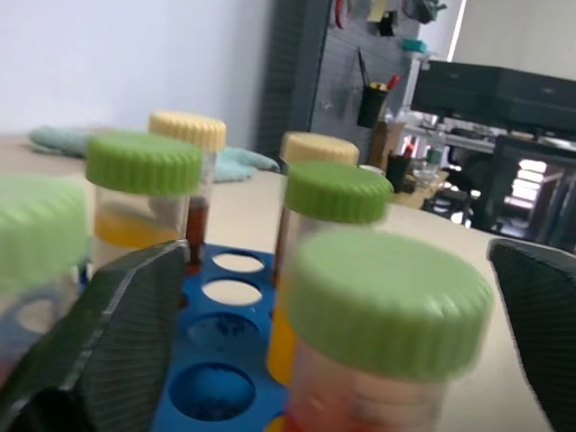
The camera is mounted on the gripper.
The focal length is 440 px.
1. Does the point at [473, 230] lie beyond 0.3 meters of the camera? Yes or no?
Yes.
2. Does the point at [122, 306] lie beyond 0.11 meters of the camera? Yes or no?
No.
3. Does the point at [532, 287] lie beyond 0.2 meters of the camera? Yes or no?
No.
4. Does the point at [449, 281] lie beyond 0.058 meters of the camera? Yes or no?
Yes.
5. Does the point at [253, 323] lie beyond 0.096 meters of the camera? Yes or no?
Yes.
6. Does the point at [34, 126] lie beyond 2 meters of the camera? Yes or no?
No.
